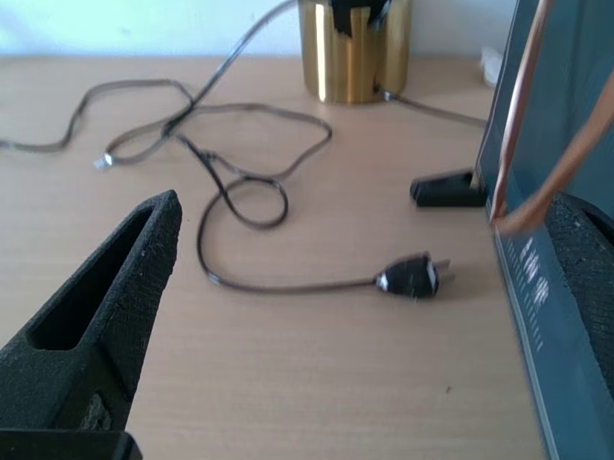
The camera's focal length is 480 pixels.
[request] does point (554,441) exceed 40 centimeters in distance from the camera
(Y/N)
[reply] N.
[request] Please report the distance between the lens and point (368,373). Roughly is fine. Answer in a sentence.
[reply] In camera coordinates, point (368,373) has a depth of 30 centimeters.
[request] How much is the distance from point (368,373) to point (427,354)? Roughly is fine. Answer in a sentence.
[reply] The 3D distance between point (368,373) and point (427,354) comes to 4 centimeters.
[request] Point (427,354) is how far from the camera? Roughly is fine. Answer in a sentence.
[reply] Measured from the camera, point (427,354) is 31 centimeters away.
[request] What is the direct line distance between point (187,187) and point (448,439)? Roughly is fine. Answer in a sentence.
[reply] Measured point to point, point (187,187) and point (448,439) are 29 centimeters apart.
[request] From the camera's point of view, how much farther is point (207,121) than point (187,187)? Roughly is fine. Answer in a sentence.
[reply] Along the optical axis, point (207,121) lies beyond point (187,187) by 7 centimeters.
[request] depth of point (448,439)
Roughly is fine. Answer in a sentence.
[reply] Point (448,439) is at a depth of 27 centimeters.
